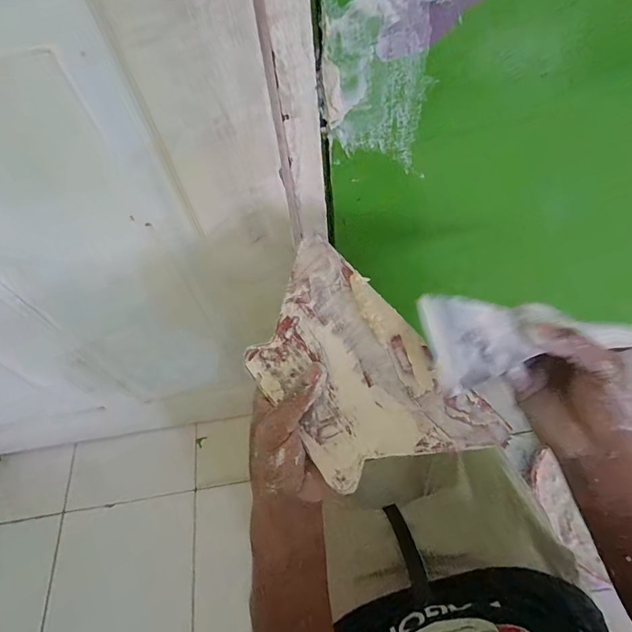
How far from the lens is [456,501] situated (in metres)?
0.650

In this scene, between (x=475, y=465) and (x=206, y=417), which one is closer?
(x=475, y=465)

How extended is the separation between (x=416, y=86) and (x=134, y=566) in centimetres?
98.4

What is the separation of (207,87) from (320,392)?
0.265 m

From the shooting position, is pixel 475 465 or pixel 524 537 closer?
pixel 524 537

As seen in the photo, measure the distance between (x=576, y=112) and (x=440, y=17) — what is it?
145.6 cm

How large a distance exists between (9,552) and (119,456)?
272 mm

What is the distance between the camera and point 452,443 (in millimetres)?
273

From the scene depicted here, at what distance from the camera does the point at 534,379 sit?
1.051 feet

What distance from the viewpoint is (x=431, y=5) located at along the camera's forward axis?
29.1 cm

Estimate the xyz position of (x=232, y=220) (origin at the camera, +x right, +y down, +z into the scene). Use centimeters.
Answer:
(-9.4, -10.7, 43.4)

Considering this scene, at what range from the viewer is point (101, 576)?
31.68 inches

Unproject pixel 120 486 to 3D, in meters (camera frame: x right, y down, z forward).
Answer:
(-0.452, 0.395, 0.906)

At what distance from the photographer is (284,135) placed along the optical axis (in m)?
0.364

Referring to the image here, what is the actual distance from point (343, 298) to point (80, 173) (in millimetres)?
316

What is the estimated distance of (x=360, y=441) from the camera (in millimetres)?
303

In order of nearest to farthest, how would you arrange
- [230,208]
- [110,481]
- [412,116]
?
1. [412,116]
2. [230,208]
3. [110,481]

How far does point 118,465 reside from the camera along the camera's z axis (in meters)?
0.930

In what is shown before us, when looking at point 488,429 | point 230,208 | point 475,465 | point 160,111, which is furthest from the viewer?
point 475,465

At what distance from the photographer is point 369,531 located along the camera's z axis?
63.3cm

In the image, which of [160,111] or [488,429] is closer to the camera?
[488,429]

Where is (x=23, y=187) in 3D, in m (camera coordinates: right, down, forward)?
(-0.311, -0.136, 0.412)

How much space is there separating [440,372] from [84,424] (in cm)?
96.5
